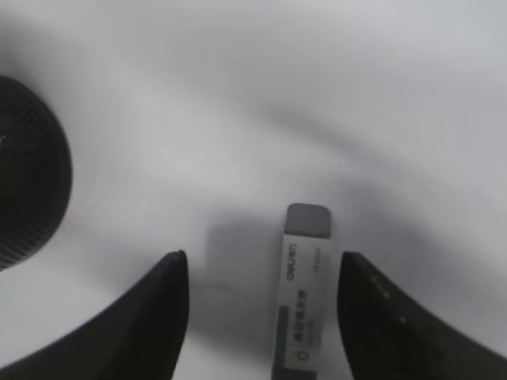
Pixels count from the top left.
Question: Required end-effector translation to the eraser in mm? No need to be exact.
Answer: 15 mm right, 10 mm down, 7 mm forward.

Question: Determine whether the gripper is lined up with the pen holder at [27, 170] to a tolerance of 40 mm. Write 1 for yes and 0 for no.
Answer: 0

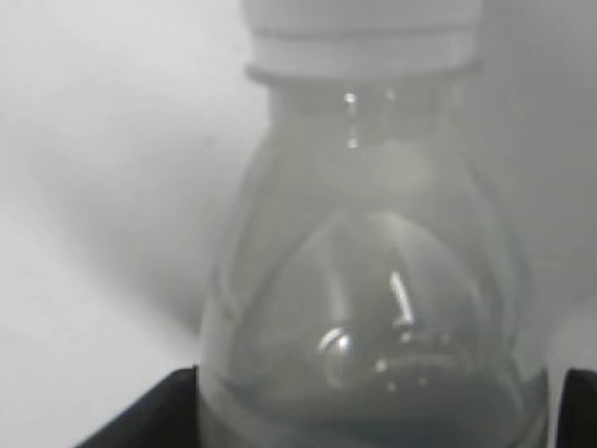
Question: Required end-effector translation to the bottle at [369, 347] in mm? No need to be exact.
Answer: 2 mm left, 6 mm up, 14 mm forward.

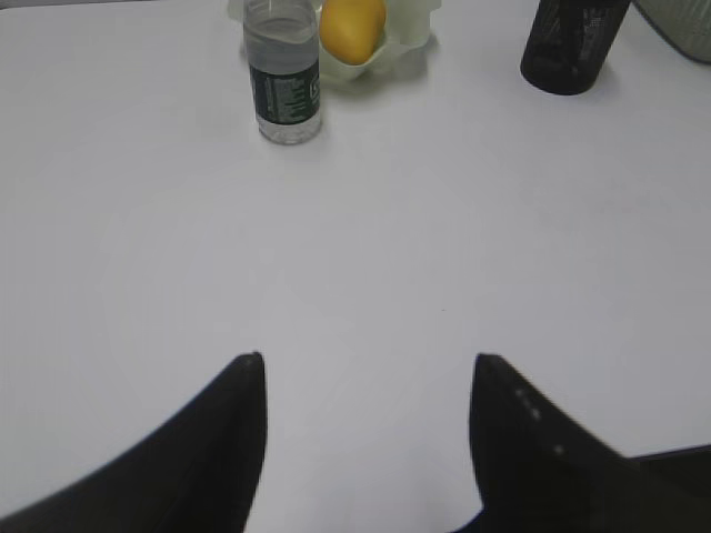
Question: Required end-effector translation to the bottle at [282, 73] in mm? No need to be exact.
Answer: 63 mm left, 45 mm up, 356 mm forward.

